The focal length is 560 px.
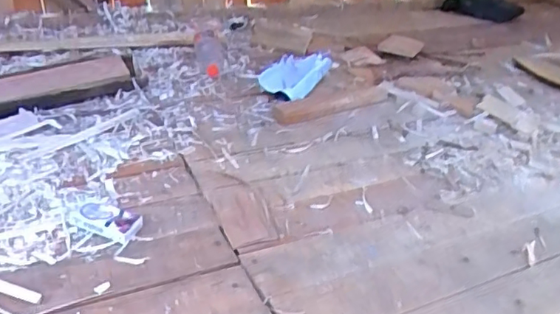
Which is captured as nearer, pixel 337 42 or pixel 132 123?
pixel 132 123

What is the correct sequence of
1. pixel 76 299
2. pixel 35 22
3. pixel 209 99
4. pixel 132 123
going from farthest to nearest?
pixel 35 22 > pixel 209 99 > pixel 132 123 > pixel 76 299

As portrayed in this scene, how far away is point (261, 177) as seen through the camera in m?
0.990

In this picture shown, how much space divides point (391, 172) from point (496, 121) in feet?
1.099

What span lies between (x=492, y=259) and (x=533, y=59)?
919 mm

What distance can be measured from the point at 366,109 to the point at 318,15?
59.4cm

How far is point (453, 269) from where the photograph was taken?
33.01 inches

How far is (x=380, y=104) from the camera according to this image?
1248mm

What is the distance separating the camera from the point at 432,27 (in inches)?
65.76

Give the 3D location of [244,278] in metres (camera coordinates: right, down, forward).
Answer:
(-0.050, 0.171, 0.785)

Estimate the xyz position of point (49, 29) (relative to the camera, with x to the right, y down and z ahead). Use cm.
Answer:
(-57.3, -31.7, 139.2)

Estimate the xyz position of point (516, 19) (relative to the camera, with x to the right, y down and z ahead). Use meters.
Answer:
(0.780, -0.454, 1.842)

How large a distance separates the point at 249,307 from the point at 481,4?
144.8 centimetres

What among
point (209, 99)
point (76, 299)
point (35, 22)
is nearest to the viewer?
point (76, 299)

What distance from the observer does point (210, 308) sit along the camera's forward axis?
2.405 ft

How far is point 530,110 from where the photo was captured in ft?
4.144

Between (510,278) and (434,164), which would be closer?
(510,278)

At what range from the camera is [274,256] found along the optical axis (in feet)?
2.705

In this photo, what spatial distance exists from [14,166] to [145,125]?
24.6 centimetres

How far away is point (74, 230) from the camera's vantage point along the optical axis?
81.6 centimetres

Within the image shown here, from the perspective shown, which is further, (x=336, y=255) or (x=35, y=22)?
(x=35, y=22)

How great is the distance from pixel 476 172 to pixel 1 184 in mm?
837

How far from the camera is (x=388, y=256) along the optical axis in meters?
0.850
